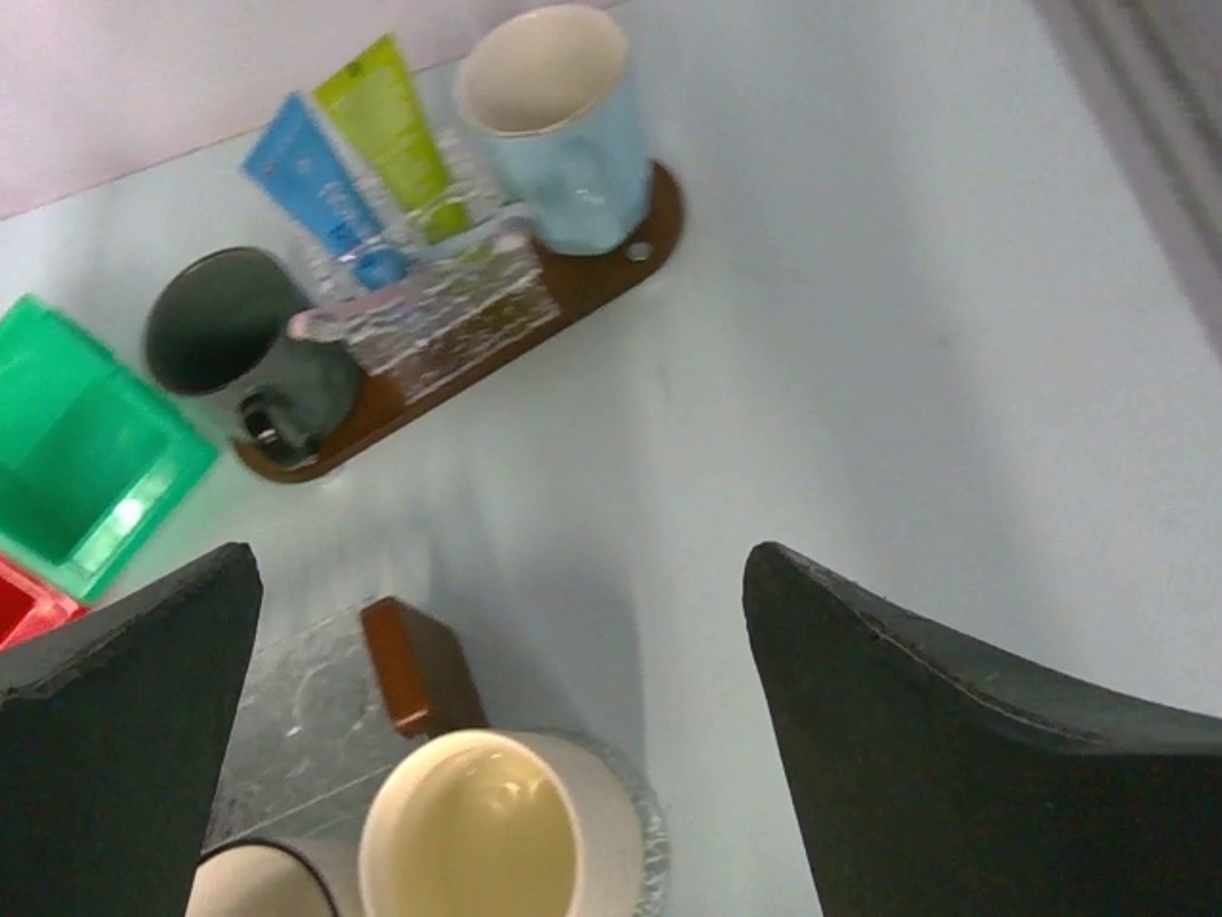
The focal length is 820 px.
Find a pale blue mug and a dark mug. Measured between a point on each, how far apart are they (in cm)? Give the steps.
Pale blue mug: pixel (543, 85), depth ≈ 40.9 cm
Dark mug: pixel (289, 402), depth ≈ 42.5 cm
Difference across the image ≈ 20.4 cm
Depth difference = 42.5 - 40.9 = 1.6 cm
Straight-line distance = √(difference across the image² + depth difference²) = √(20.4² + 1.6²) = 20.5 cm
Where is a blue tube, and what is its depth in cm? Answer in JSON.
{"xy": [294, 167], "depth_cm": 37.9}
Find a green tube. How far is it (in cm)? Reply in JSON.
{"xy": [367, 96], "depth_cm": 37.6}
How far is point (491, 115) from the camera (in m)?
0.401
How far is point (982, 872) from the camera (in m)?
0.076
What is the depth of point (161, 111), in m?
0.661
